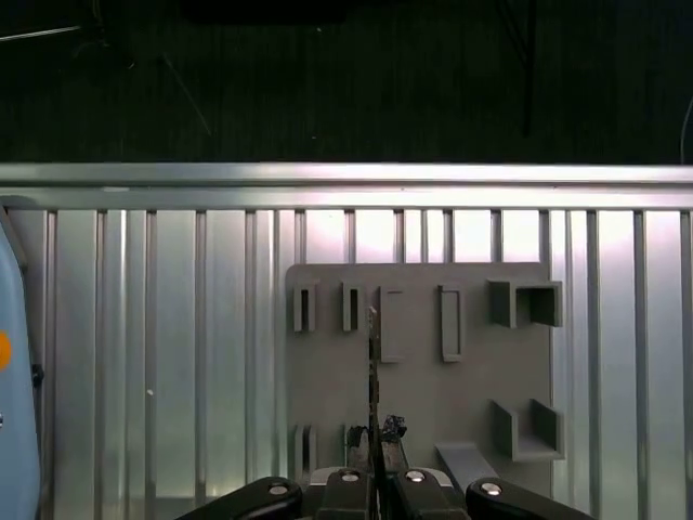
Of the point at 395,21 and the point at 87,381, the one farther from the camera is the point at 395,21.
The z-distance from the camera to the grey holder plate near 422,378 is 0.336 m.
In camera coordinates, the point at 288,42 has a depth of 1.163 m.
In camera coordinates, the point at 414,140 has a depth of 1.163 m.
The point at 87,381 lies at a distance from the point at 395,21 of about 1.184 m.
